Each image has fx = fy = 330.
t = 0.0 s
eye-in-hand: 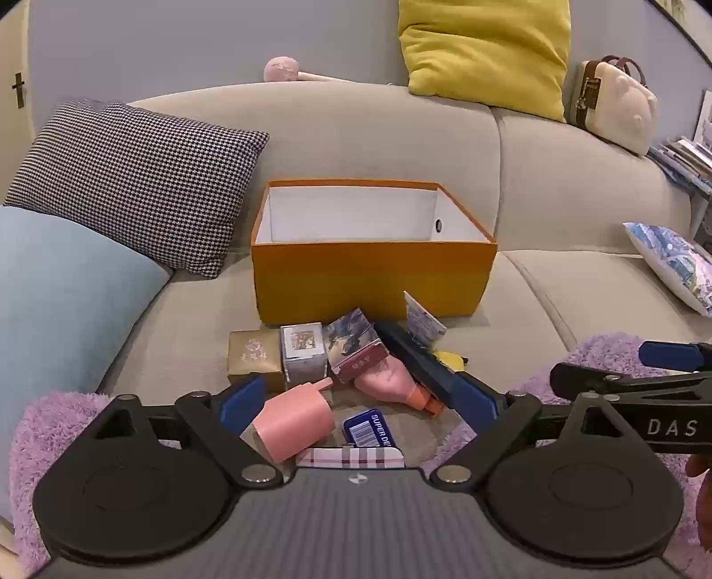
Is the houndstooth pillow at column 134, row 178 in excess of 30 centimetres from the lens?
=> yes
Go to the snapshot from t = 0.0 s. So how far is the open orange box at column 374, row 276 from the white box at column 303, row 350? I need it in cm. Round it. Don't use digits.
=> twelve centimetres
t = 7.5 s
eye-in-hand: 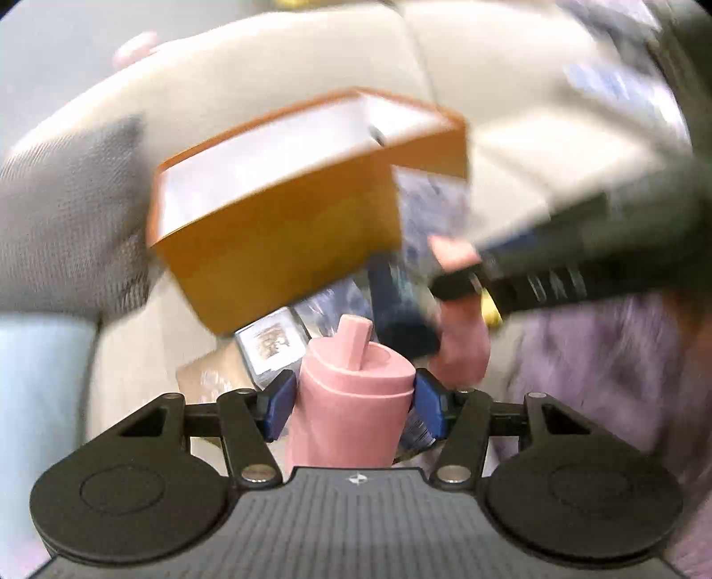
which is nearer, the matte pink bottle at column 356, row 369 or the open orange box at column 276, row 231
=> the matte pink bottle
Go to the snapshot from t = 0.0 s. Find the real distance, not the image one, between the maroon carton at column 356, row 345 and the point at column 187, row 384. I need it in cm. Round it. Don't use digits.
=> twenty centimetres
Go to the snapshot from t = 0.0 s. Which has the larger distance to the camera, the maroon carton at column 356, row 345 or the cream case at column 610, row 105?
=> the cream case
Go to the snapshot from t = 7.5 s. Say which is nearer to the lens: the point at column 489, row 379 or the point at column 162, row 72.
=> the point at column 489, row 379
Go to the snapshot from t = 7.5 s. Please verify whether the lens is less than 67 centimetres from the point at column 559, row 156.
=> yes
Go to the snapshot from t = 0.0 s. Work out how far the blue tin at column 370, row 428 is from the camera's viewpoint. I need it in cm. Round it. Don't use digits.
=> thirty-two centimetres
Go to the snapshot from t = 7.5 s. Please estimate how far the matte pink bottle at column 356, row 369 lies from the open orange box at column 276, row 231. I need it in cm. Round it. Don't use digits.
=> sixteen centimetres
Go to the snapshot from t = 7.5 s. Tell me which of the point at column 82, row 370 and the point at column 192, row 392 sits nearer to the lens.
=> the point at column 192, row 392
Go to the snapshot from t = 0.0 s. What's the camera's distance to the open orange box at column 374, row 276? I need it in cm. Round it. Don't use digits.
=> thirty-eight centimetres
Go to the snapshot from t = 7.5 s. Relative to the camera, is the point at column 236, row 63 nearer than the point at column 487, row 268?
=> no
